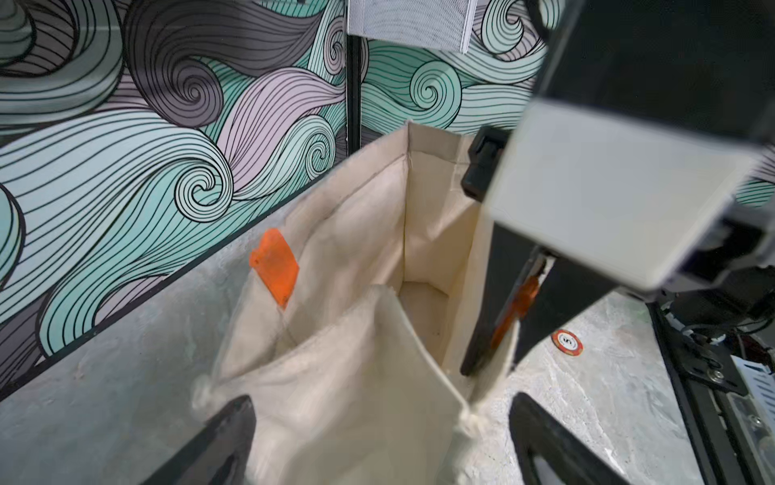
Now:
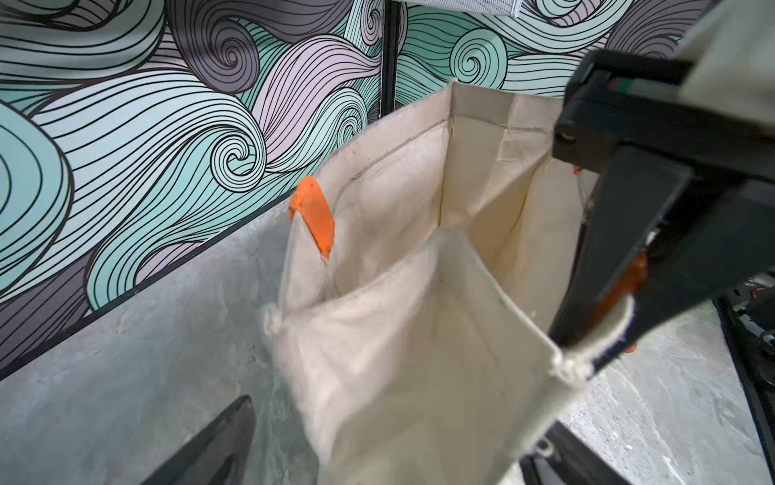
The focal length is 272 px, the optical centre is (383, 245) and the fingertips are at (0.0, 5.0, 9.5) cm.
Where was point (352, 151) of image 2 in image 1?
[322, 192]
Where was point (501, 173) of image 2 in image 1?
[454, 201]
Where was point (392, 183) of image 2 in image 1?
[361, 215]
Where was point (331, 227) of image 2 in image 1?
[292, 274]
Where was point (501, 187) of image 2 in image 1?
[455, 214]
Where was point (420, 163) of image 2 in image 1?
[385, 194]
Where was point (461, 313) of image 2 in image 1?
[400, 354]
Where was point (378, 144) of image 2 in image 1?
[347, 182]
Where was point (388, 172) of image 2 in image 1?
[357, 206]
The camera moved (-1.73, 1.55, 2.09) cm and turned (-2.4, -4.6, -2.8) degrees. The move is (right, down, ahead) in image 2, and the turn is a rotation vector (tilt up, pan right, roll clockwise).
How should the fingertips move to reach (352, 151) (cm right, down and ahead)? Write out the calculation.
Same point in image 1: (322, 192)
Lens distortion: small, but non-square pixels can throw off triangulation
Estimated depth ≈ 20.6 cm
Right of the camera ≈ -2.3 cm
Down from the camera ≈ -6.7 cm
From the fingertips = (right, down, depth) - fingertips = (-2.3, -6.7, 20.6) - (0.0, 5.0, 9.5) = (-2.3, -11.7, 11.1) cm
Would the fingertips close on that exact spot? no
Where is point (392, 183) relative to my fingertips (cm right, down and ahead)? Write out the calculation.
Same point in image 1: (361, 215)
Lens distortion: small, but non-square pixels can throw off triangulation
Estimated depth ≈ 25.4 cm
Right of the camera ≈ 0.9 cm
Down from the camera ≈ -5.5 cm
From the fingertips = (right, down, depth) - fingertips = (0.9, -5.5, 25.4) - (0.0, 5.0, 9.5) = (0.9, -10.5, 15.9) cm
Would the fingertips close on that exact spot? no
